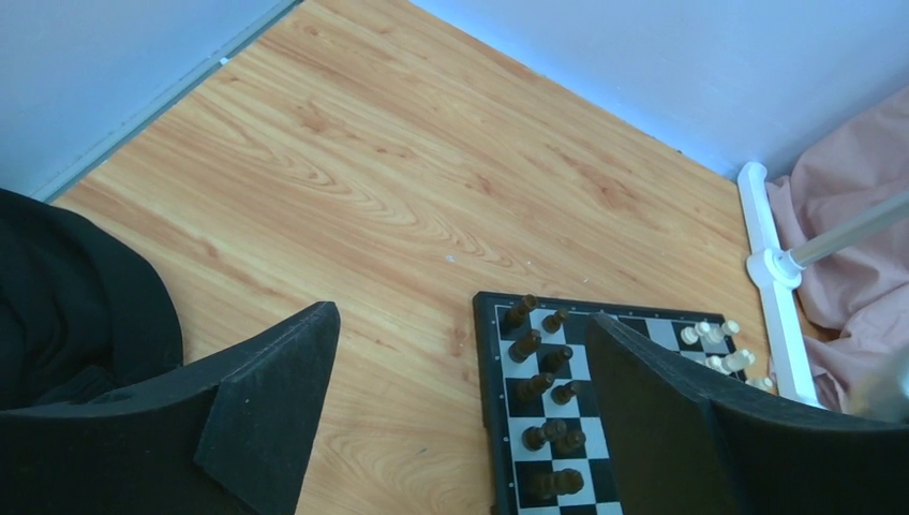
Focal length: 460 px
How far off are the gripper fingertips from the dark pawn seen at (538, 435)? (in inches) About 8.4 inches.
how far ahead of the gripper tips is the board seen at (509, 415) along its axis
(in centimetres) Approx. 5.8 centimetres.
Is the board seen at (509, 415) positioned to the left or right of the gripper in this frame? Right for the board seen at (509, 415).
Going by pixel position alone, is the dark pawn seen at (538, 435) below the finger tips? Yes.
